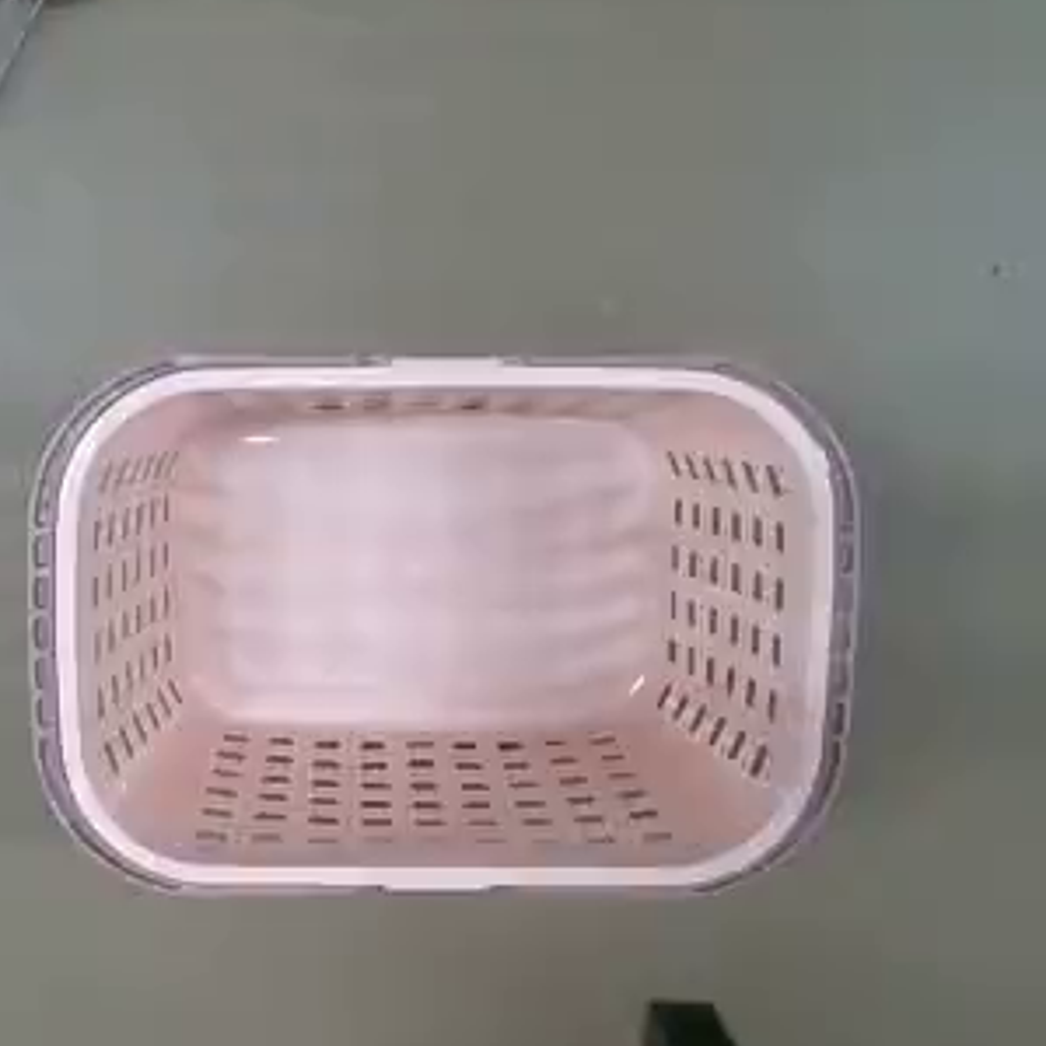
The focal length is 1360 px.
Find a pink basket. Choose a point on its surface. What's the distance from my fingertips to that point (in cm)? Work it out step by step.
Where the fingertips would meet: at (256, 1023), depth ≈ 15.6 cm
Pink basket: at (418, 624), depth ≈ 66.7 cm
Ahead = object depth - fingertip depth = 66.7 - 15.6 = 51.1 cm
Right of the fingertips ≈ 5.2 cm
Down from the fingertips ≈ -3.0 cm
Distance = √(ahead² + right² + down²) = √(51.1² + 5.2² + (-3.0)²) = 51.5 cm
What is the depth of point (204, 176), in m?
0.64
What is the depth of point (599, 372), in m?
0.49
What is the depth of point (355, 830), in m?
0.55
